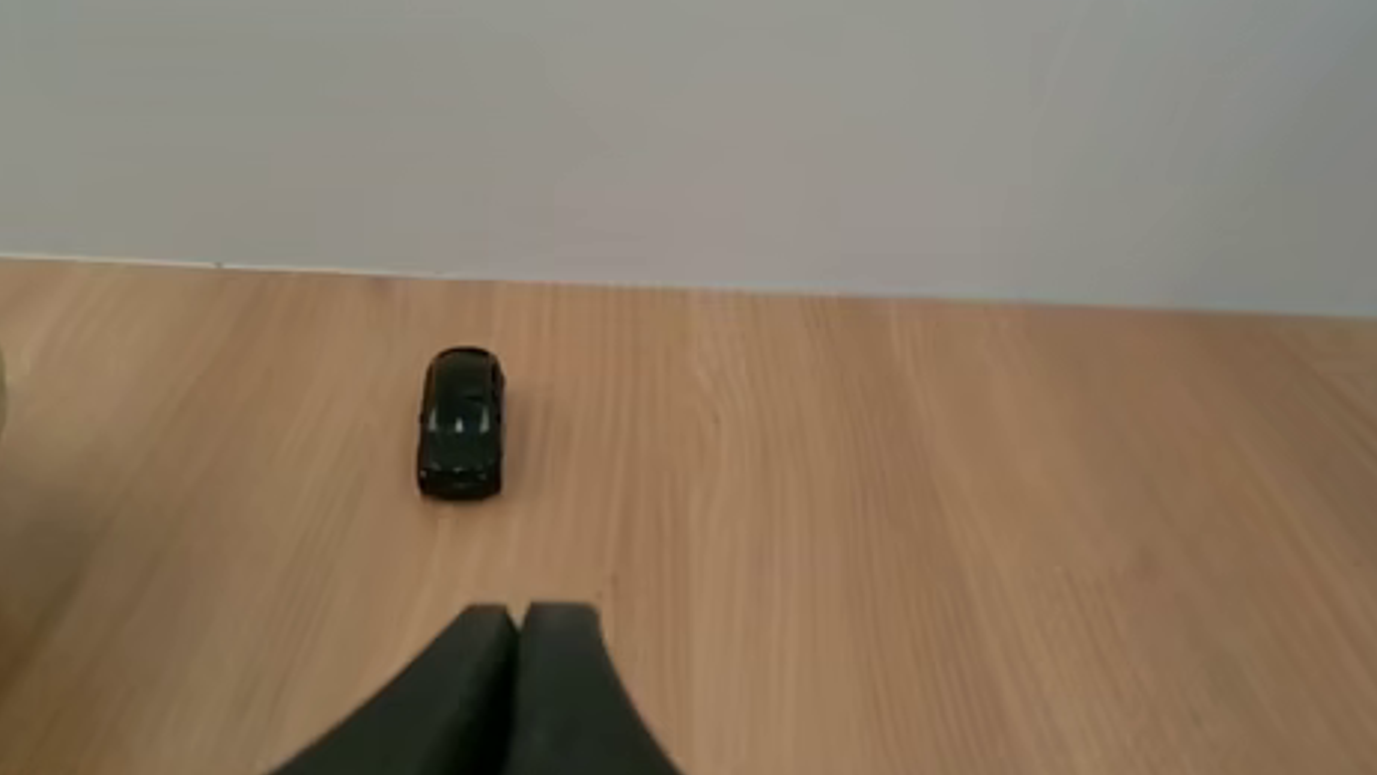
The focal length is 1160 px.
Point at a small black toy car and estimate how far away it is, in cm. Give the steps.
Pixel: (460, 418)
Opposite edges: (421, 423), (502, 423)
Size in the image = 502 - 421 = 81 px
True size ≈ 2.6 cm
Distance = focal length * true size / size in the image = 1160 * 2.6 / 81 = 37.2 cm
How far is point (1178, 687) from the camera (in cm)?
31.6
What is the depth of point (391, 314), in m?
0.473
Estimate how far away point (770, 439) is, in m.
0.410
